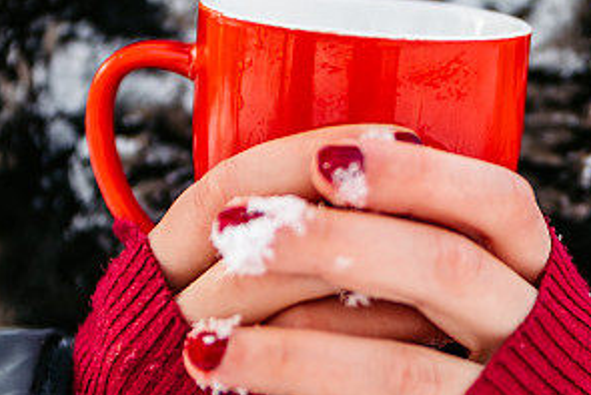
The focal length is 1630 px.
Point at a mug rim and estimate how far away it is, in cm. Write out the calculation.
Pixel: (359, 5)
Endpoints: (199, 1), (531, 29)
Apparent span = sqrt((531 - 199)**2 + (29 - 1)**2) = 333 px
Real span ~ 9.2 cm
Distance from the camera = focal length * real span / apparent span = 1630 * 9.2 / 333 = 45.0 cm
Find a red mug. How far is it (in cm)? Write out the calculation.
Pixel: (327, 75)
Endpoints: (87, 95), (523, 59)
Apparent span = sqrt((523 - 87)**2 + (95 - 59)**2) = 437 px
Real span ~ 10.2 cm
Distance from the camera = focal length * real span / apparent span = 1630 * 10.2 / 437 = 38.0 cm
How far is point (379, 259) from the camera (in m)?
0.354
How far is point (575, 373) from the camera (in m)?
0.391
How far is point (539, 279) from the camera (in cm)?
38.7
